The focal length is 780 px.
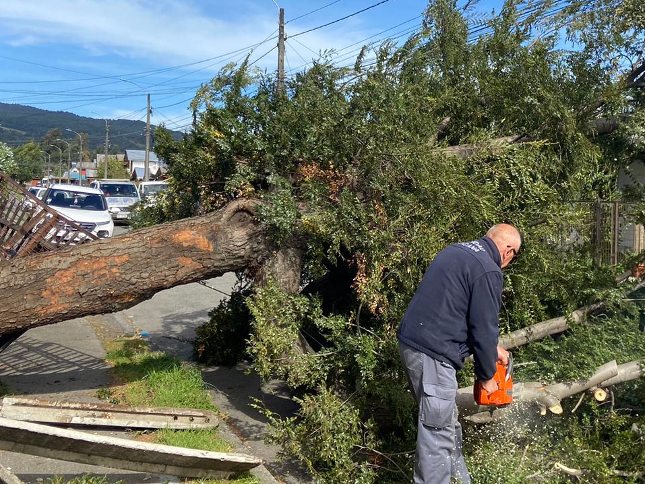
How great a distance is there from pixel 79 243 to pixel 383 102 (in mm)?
2967

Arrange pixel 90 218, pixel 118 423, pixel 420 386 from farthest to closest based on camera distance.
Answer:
pixel 90 218
pixel 118 423
pixel 420 386

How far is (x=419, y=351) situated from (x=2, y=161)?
30182 mm

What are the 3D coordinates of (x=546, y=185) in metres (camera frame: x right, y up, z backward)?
(1.68, 0.42, -5.69)

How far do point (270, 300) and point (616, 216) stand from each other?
269cm

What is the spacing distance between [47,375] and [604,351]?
17.9ft

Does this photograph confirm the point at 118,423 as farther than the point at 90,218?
No

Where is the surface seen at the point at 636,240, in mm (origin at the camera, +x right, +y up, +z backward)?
(2506, 5, -6055)

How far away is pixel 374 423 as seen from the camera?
17.1ft

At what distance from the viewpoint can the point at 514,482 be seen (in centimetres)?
445

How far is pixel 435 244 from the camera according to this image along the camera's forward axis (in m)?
5.29

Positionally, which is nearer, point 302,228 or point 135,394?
point 302,228

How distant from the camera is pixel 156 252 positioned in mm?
6114

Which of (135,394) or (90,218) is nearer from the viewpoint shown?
(135,394)

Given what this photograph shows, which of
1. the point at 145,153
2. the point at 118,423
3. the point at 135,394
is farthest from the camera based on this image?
the point at 145,153

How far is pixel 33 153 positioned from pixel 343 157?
261ft

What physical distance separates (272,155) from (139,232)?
1205 millimetres

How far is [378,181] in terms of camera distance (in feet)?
18.5

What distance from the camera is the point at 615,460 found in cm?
470

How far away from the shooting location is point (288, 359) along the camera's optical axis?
18.3ft

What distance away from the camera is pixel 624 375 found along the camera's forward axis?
487cm

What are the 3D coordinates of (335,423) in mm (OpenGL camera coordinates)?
(86, -1119, -4922)

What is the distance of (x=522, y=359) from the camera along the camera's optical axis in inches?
215
